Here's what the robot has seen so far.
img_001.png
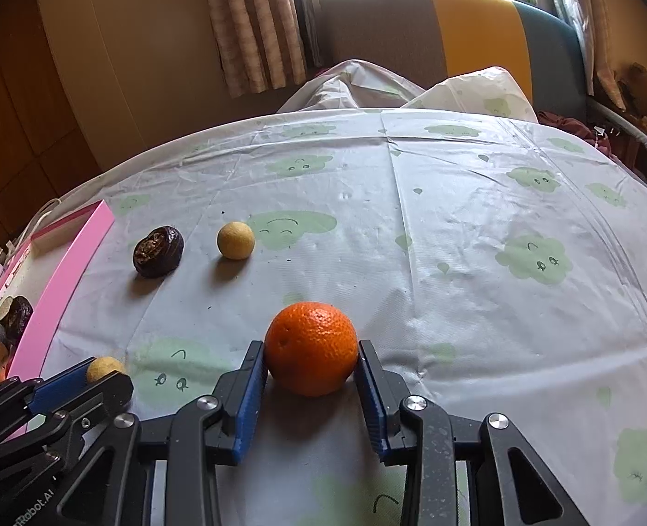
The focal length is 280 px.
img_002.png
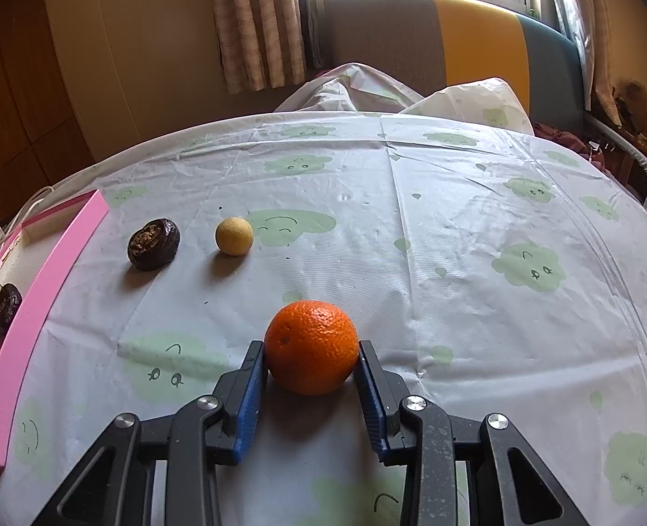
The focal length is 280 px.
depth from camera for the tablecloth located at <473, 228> about 18.3 cm
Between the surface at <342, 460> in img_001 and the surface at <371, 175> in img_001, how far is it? about 21.5 cm
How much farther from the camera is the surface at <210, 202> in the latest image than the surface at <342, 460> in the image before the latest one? 14.8 cm
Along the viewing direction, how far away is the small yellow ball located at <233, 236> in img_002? about 17.2 cm
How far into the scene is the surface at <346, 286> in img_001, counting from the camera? about 15.5 cm
